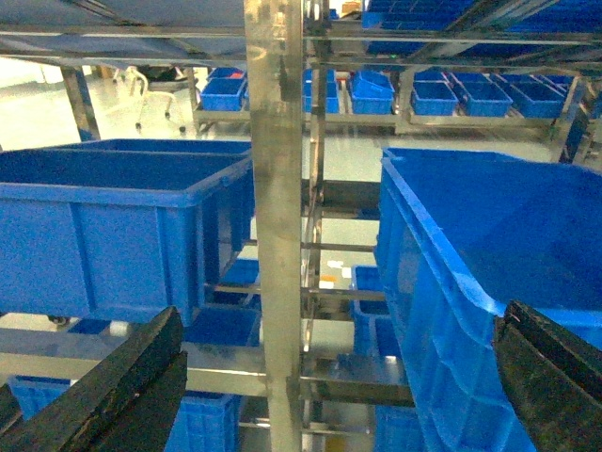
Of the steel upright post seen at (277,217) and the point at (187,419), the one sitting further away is the point at (187,419).
